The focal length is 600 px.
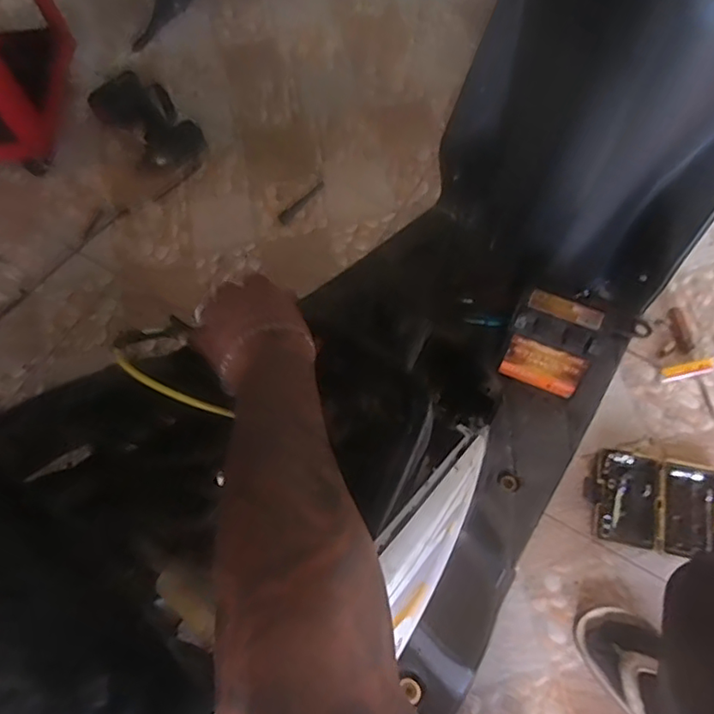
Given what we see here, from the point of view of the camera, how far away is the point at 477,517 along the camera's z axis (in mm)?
595

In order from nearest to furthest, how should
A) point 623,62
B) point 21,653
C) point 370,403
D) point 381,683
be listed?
point 381,683 < point 21,653 < point 370,403 < point 623,62

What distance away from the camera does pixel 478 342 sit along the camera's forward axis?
805mm

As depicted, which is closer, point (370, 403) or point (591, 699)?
point (370, 403)

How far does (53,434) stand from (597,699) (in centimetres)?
81.6

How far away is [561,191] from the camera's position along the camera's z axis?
798 mm

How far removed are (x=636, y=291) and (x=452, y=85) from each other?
0.750 m

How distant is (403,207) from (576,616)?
811 mm

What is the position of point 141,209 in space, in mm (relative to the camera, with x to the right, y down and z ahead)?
(-433, -296, 1208)

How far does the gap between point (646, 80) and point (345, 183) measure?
66.3 centimetres

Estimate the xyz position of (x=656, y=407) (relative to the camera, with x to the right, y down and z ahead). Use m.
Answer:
(0.514, 0.087, 1.020)

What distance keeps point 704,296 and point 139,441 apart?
1.034m

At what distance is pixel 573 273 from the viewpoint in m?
0.850

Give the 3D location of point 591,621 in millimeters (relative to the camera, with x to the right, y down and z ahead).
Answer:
(338, 382, 851)

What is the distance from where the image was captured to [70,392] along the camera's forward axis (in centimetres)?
45.2

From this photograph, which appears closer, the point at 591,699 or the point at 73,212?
the point at 591,699

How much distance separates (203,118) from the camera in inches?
51.10

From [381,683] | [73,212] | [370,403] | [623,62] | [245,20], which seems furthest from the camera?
[245,20]

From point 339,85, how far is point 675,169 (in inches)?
32.83

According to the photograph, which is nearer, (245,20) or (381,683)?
(381,683)

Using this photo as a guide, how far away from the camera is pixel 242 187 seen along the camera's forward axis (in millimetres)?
1227

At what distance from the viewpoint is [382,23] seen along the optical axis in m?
1.432

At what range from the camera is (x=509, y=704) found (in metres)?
0.833
